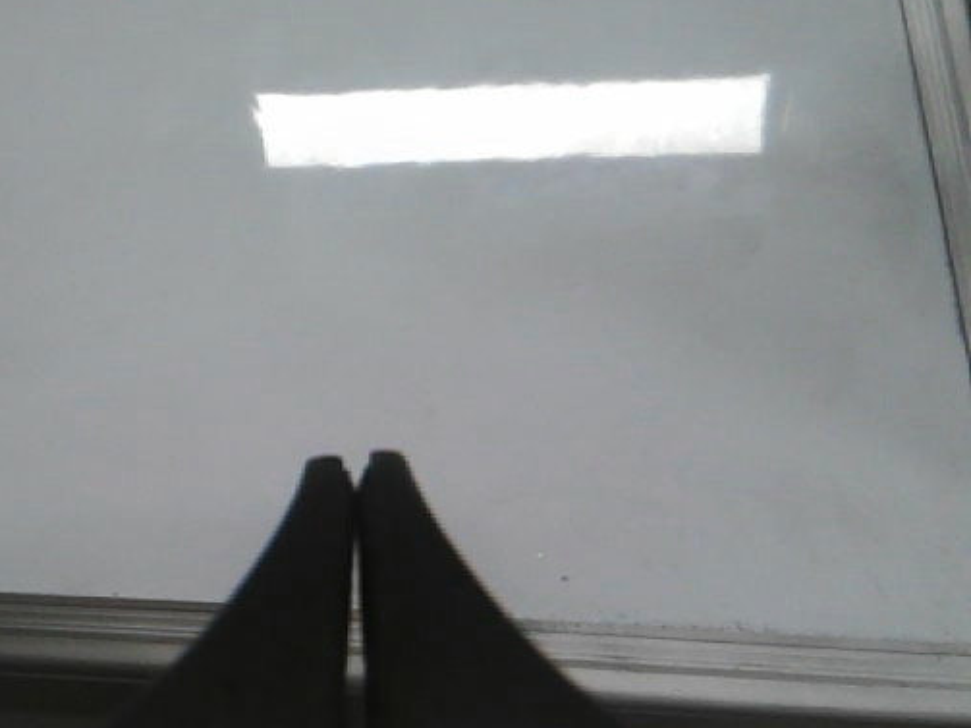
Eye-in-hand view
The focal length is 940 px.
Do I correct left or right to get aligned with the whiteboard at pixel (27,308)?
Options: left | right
left
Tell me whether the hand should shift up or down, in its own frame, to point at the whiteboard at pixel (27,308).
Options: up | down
down
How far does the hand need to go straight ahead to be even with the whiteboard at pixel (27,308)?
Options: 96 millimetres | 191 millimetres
191 millimetres
